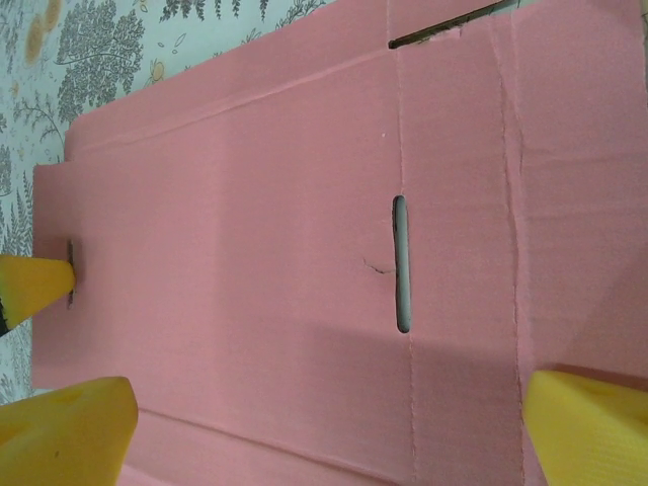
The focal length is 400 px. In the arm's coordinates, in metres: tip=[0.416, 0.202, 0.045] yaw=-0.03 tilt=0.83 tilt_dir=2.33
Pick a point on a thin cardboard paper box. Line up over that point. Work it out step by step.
Thin cardboard paper box: at (221, 196)
Going straight down, the gripper lands at: (396, 369)
Gap right in the picture ≈ -0.073 m
Gap up in the picture ≈ 0.063 m
Picture right, in the arm's axes = (cos(yaw), sin(yaw)) = (cos(-0.03), sin(-0.03)) = (1.000, -0.030)
Picture up, in the arm's axes = (-sin(yaw), cos(yaw)) = (0.030, 1.000)
Move = gap right · picture right + gap up · picture up = -0.073 · (1.000, -0.030) + 0.063 · (0.030, 1.000) = (-0.071, 0.065) m
Target = tip + move = (0.416, 0.202) + (-0.071, 0.065) = (0.345, 0.267) m
Length of the move = √((-0.071)² + 0.065²) = 0.096 m
Lined up already (within 0.02 m)? 0.096 ≥ 0.02, so no
